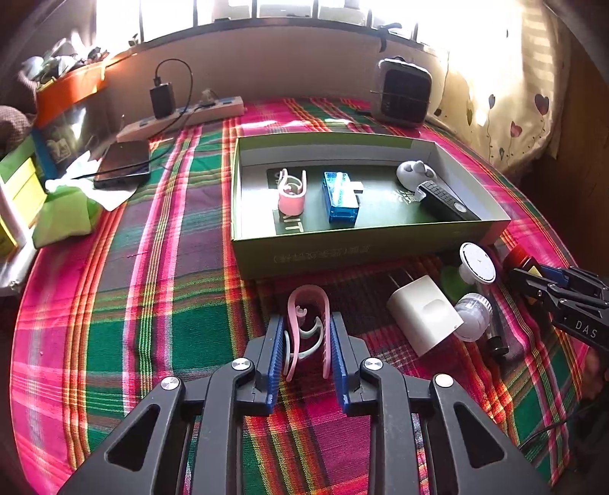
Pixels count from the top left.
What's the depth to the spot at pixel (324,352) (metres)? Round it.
0.11 metres
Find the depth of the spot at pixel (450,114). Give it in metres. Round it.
0.49 metres
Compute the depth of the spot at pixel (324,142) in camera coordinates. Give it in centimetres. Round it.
23 centimetres
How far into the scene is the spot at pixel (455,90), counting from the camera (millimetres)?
430 millimetres
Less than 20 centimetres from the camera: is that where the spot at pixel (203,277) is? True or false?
true
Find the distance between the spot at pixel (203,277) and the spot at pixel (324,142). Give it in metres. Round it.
0.18 metres
